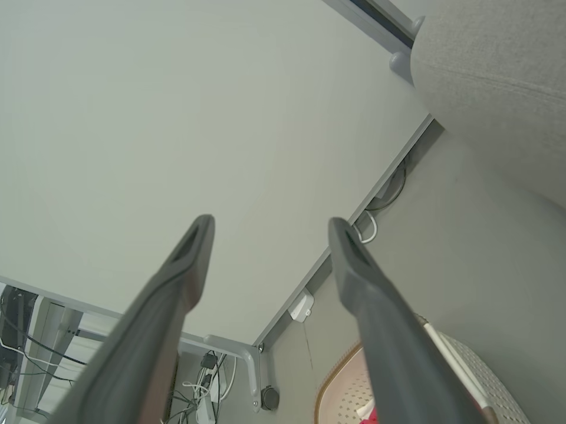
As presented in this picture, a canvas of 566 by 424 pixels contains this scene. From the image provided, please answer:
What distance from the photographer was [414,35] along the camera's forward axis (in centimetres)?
59.9

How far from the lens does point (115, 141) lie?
24.06 inches

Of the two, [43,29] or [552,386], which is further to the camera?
[43,29]

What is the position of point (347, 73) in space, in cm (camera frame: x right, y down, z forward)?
(13.9, -30.1, 62.0)

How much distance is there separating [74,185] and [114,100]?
0.225 m

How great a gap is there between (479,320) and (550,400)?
0.459ft

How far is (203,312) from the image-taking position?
0.886m

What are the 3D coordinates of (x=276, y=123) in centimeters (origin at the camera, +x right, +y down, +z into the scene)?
(-1.5, -20.0, 64.7)

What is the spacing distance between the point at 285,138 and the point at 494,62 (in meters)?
0.463

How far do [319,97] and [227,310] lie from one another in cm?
67.2

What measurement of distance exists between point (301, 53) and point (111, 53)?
375mm

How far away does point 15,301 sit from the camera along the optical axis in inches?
31.71

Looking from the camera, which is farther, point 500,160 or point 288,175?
point 288,175

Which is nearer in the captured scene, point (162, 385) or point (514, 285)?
point (162, 385)

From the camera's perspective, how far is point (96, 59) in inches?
20.98

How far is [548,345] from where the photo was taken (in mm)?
394

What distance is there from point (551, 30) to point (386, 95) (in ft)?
1.604

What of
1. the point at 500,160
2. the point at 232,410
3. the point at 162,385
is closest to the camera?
the point at 162,385

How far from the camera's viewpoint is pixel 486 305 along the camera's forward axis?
488 millimetres

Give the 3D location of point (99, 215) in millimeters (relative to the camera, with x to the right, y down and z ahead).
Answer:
(-452, 9, 686)

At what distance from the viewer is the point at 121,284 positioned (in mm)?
792

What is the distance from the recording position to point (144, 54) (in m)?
0.543

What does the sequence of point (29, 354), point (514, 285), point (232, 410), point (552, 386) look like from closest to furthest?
point (552, 386)
point (514, 285)
point (29, 354)
point (232, 410)
